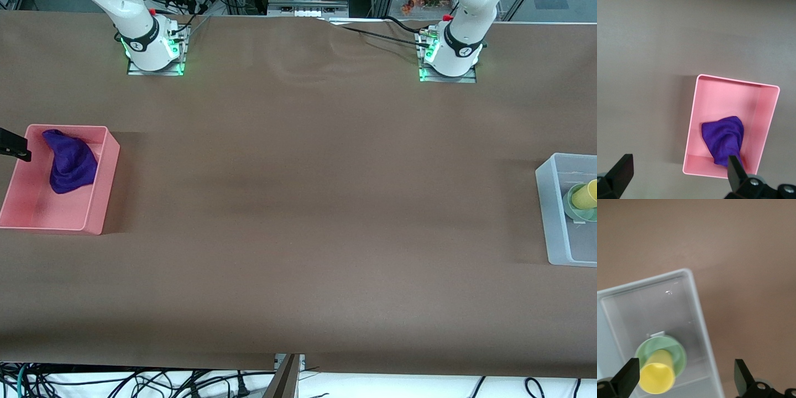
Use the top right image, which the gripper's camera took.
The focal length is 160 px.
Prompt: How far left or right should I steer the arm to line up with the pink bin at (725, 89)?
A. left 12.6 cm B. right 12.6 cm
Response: B.

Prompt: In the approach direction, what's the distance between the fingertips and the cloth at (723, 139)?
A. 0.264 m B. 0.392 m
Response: B.

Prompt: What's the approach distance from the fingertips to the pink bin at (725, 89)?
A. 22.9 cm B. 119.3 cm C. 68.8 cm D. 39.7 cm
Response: D.

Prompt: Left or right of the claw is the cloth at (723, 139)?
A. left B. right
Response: B.

